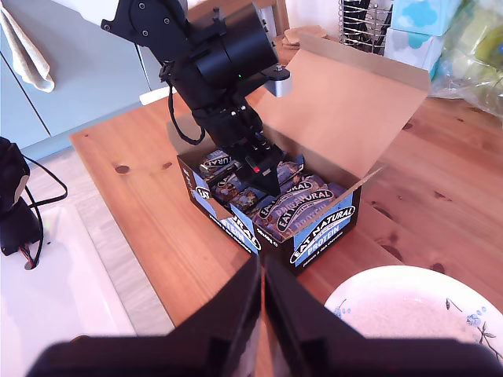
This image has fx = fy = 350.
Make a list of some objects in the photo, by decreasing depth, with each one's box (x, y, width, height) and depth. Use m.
1. white towel: [0, 0, 55, 93]; 1.800 m
2. black wire basket: [339, 0, 53, 55]; 0.833 m
3. blue and white box: [384, 29, 61, 50]; 0.677 m
4. clear plastic bag: [430, 0, 73, 121]; 0.667 m
5. open cardboard snack box: [167, 35, 263, 240]; 0.501 m
6. purple snack bar: [253, 175, 72, 50]; 0.450 m
7. purple snack bar: [266, 183, 80, 59]; 0.430 m
8. white floral plate: [325, 266, 178, 96]; 0.405 m

